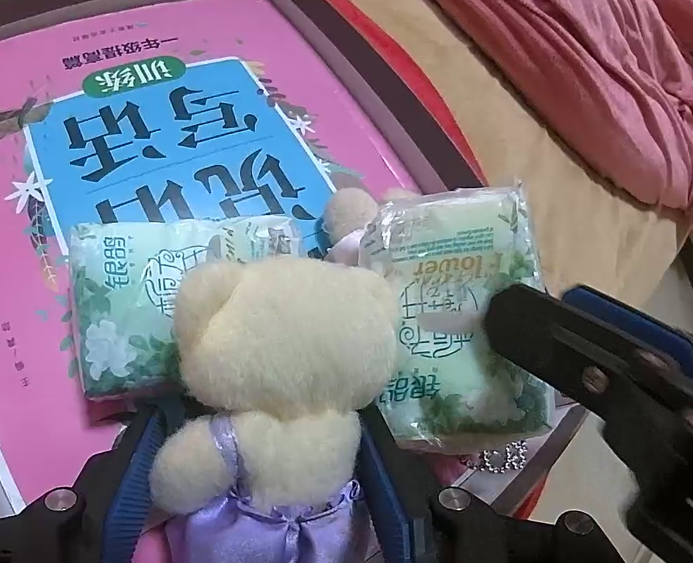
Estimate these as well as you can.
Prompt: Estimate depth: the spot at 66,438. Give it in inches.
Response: The camera is 4.3 in from the spot at 66,438.

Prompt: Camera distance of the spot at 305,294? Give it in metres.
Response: It's 0.097 m away.

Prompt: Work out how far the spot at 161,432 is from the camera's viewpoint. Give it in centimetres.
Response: Roughly 10.0 cm.

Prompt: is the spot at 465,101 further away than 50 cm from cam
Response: No

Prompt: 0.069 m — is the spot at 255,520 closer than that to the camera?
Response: No

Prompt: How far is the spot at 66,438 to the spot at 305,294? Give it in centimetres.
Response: I'd say 9.2 cm.

